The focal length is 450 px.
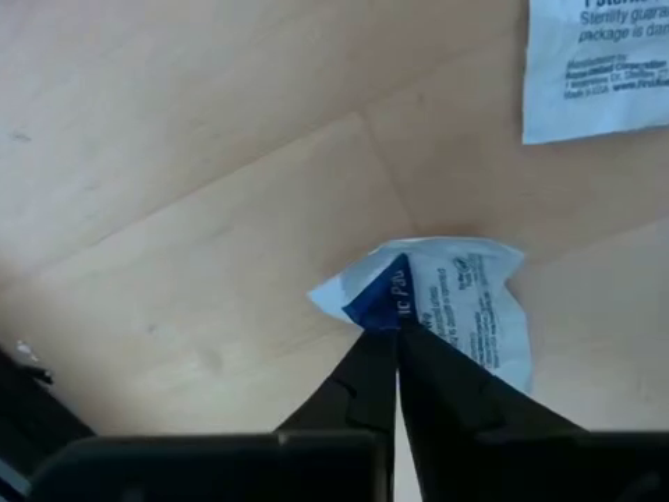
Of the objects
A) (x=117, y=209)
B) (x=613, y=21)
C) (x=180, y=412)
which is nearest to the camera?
(x=613, y=21)

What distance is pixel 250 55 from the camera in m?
0.067

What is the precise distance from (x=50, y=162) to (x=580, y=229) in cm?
9.2

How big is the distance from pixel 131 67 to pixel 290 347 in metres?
0.059

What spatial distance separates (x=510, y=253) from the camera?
0.266 feet

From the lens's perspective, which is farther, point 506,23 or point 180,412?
point 180,412

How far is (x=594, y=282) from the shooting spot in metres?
0.082

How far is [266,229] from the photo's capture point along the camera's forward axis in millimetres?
81

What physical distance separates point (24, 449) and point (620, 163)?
5.73 inches

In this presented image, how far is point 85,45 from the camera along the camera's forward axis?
68mm

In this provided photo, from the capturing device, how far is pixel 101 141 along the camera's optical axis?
2.99 inches

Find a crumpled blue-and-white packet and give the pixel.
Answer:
[436, 310]

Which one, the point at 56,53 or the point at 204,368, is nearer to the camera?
the point at 56,53

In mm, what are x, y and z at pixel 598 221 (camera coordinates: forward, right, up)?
(76, 45, 5)

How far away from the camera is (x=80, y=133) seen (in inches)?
2.97

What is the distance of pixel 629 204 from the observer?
0.074m

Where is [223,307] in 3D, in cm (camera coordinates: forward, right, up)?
(9.1, -2.2, -1.1)

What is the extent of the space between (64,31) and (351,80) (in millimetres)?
43
